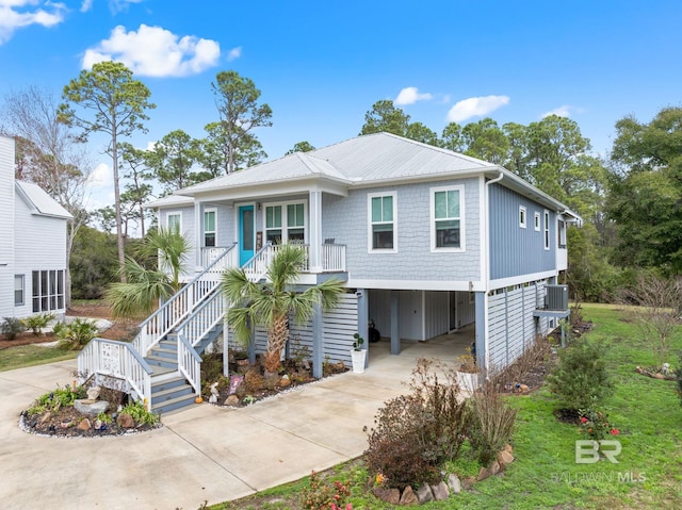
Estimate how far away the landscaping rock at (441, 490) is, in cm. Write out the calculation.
Opposite edges: (440, 481), (446, 499)
Real size ≈ 21.3 cm
Size in the image = √((446 - 440)² + (499 - 481)²) = 19 px
Focal length ≈ 420 px
Depth = focal length · real size / size in the image = 420 · 21.3 / 19 = 470.8 cm
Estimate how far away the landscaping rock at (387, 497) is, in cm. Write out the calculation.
Opposite edges: (373, 491), (400, 497)
Real size ≈ 31.5 cm
Size in the image = √((400 - 373)² + (497 - 491)²) = 28 px
Depth = focal length · real size / size in the image = 420 · 31.5 / 28 = 472.5 cm
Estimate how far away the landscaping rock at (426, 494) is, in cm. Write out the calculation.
Opposite edges: (422, 485), (428, 502)
Real size ≈ 19.9 cm
Size in the image = √((428 - 422)² + (502 - 485)²) = 18 px
Depth = focal length · real size / size in the image = 420 · 19.9 / 18 = 464.3 cm
